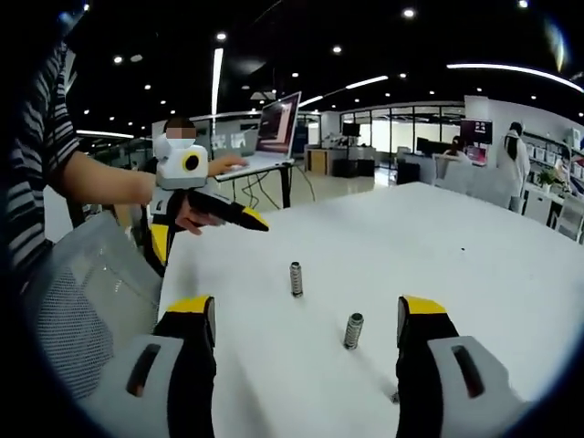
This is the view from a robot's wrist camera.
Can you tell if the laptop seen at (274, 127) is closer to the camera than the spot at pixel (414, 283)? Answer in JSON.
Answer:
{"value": false}
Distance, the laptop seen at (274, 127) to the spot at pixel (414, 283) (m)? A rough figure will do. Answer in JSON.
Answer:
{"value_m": 0.7}
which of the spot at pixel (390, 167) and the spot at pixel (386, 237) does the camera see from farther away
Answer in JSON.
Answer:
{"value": "spot at pixel (390, 167)"}
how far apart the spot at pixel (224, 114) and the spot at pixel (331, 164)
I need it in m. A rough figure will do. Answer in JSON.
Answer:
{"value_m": 3.6}
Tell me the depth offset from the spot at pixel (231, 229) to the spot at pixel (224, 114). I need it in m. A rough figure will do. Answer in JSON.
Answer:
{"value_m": 4.5}
